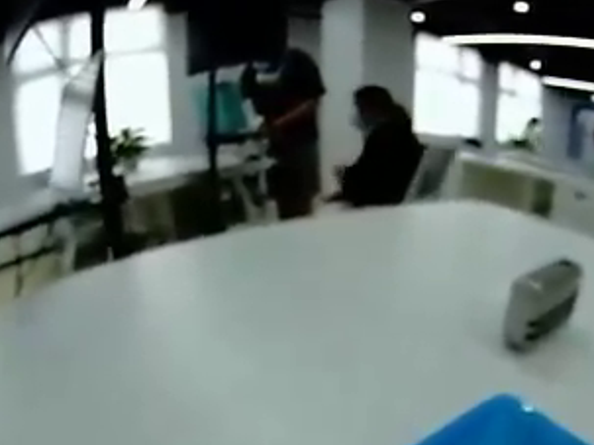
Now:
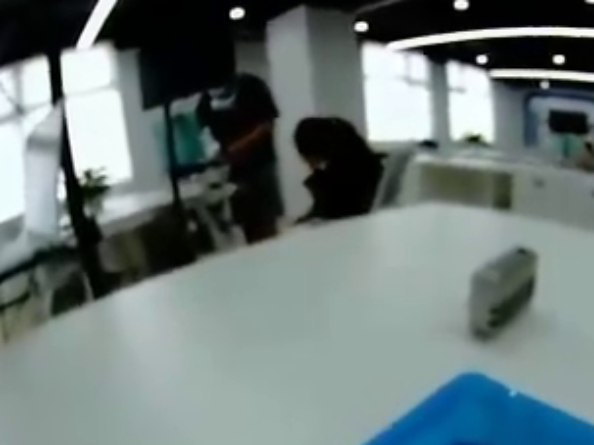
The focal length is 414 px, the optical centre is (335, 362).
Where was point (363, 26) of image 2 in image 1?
[420, 17]
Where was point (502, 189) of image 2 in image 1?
[542, 196]
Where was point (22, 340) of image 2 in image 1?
[34, 296]
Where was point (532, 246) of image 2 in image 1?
[577, 260]
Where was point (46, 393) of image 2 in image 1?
[47, 354]
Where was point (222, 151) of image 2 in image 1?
[264, 125]
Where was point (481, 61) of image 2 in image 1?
[534, 67]
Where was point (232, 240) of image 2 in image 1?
[265, 214]
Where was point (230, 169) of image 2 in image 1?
[269, 143]
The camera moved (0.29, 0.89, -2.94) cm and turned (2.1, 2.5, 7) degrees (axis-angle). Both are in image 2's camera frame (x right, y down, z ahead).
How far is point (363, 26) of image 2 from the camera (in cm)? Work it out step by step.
In image 1: (420, 17)
Lens distortion: too large to triangulate
Depth by eye ~ 359.2 cm
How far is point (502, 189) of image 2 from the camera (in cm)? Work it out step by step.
In image 1: (542, 196)
Lens distortion: too large to triangulate
Depth by eye ~ 313.0 cm
